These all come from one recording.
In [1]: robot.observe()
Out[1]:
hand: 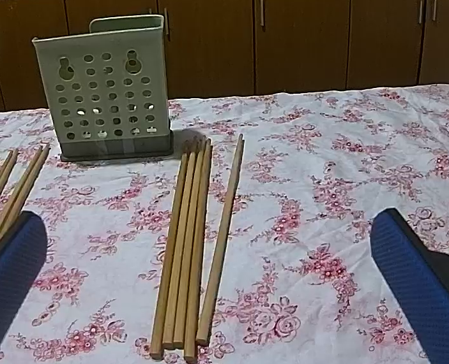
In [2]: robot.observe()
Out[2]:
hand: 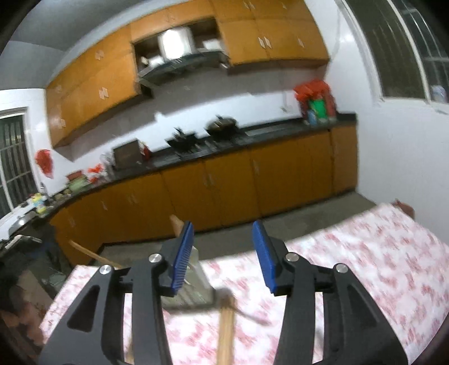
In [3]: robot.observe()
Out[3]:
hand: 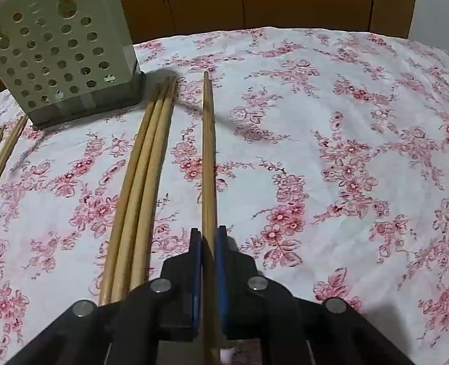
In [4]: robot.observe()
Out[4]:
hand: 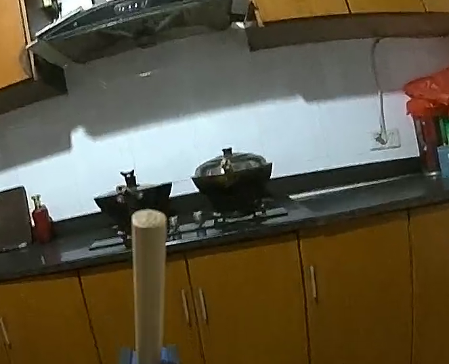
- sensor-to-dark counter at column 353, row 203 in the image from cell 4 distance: 58.2 inches.
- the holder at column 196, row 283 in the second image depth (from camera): 10.4 inches.
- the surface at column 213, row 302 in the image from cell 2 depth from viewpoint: 11.9 inches.
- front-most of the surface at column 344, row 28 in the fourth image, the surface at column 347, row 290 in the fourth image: The surface at column 347, row 290 in the fourth image.
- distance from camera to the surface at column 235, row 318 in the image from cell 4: 54.1 inches.
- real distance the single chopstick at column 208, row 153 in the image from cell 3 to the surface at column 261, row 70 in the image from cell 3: 4.8 inches.
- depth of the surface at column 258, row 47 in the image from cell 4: 74.8 inches.
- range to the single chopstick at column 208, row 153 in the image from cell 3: 6.7 inches.
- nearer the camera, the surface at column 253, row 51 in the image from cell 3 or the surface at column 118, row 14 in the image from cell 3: The surface at column 118, row 14 in the image from cell 3.
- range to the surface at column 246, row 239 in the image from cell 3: 5.3 inches.
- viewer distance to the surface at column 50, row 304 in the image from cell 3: 4.4 inches.
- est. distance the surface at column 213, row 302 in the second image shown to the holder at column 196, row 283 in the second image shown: 3.4 inches.
